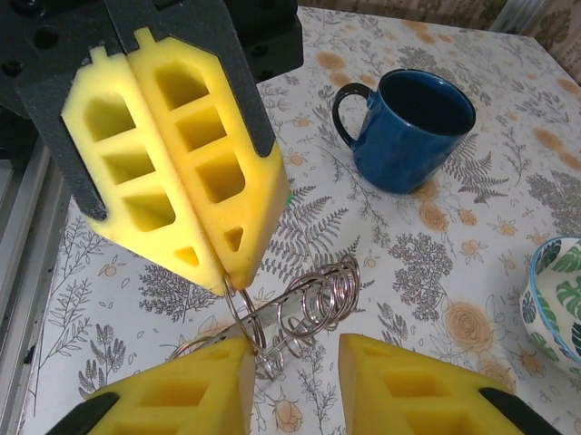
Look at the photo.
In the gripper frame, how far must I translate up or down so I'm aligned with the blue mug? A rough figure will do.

2 cm up

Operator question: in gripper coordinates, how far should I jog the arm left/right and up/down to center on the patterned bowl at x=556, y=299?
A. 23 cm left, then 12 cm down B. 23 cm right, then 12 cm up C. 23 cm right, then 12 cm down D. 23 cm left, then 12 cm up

C.

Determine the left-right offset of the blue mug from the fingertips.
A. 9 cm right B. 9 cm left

A.

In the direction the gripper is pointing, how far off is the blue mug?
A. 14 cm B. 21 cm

B.

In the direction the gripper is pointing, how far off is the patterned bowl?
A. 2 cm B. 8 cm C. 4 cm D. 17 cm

D.

